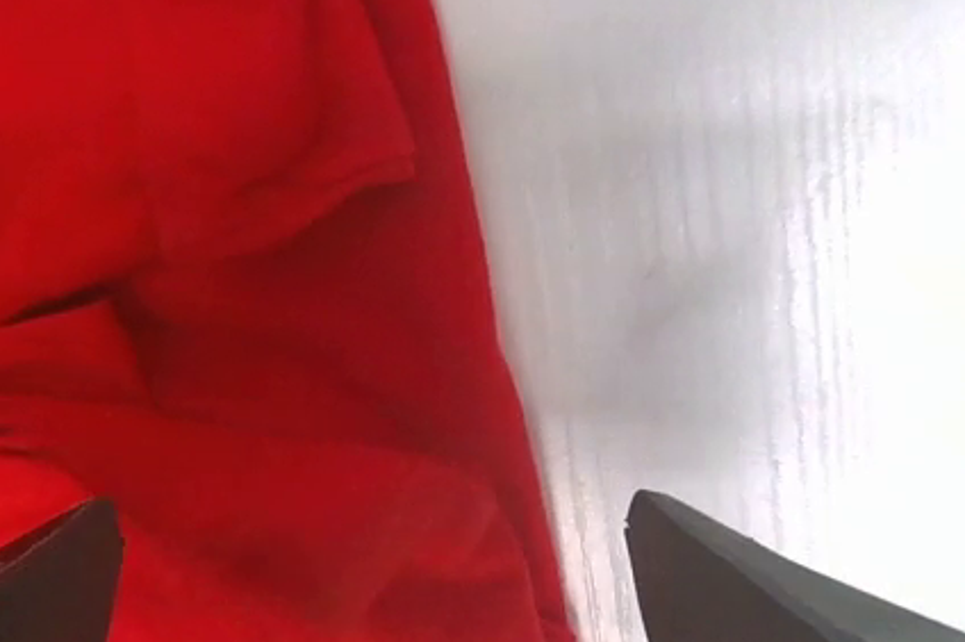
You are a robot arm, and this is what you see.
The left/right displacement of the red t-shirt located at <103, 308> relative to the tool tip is 59 mm left.
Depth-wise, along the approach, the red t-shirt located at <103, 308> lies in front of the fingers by 60 mm.
